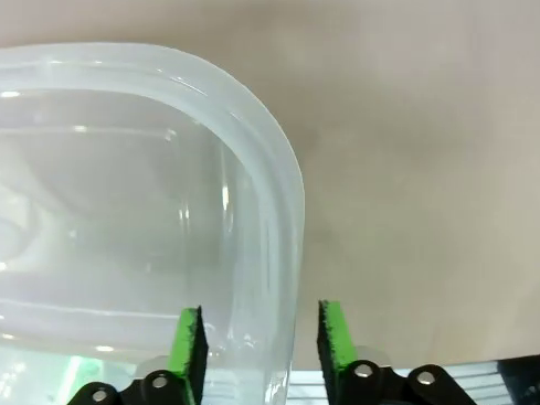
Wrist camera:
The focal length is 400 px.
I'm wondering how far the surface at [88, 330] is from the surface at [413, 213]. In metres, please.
0.204 m
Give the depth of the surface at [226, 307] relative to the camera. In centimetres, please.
21.7 cm
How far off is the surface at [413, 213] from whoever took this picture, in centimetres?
19.0 cm
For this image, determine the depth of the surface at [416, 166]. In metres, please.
0.178 m
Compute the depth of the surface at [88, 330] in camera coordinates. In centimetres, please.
22.7 cm
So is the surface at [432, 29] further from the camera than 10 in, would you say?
no
